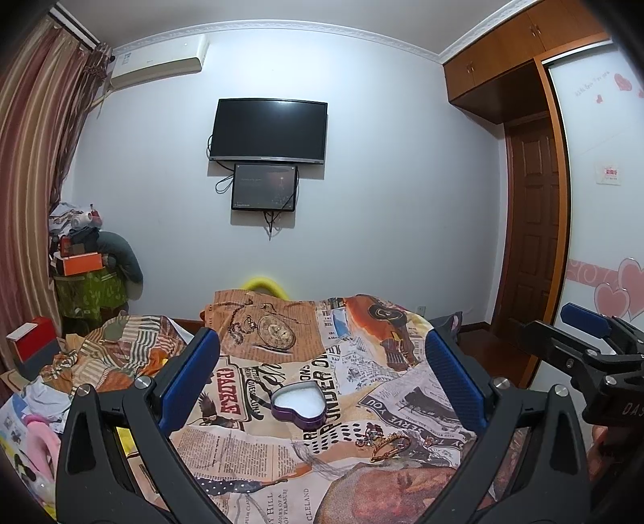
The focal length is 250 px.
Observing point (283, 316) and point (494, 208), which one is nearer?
point (283, 316)

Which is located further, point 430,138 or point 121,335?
point 430,138

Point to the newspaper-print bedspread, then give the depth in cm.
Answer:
(249, 439), 29.6 cm

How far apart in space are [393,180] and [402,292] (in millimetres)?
828

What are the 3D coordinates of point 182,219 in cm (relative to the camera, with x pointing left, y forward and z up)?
(92.5, 142.7, 26.2)

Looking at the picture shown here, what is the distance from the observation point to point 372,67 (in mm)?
1466

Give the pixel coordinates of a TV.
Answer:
(269,131)

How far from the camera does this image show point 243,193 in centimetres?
141.0

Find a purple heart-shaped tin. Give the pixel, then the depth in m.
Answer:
(298, 404), 0.385 m

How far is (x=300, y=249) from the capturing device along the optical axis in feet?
5.263

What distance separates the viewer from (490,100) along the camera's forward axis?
52.83 inches

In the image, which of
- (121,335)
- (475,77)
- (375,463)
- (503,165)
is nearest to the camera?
(375,463)

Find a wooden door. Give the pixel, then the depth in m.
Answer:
(531, 225), 1.490 m

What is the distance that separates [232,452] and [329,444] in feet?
0.473

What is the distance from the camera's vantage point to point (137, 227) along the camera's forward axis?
136.0cm

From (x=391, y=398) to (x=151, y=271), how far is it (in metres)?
1.689

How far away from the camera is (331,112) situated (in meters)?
1.486

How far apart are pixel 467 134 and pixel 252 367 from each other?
2291 mm

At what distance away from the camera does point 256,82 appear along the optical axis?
1356mm

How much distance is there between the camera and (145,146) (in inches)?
50.43

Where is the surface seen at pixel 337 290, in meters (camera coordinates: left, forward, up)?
(-0.099, 1.696, -0.214)
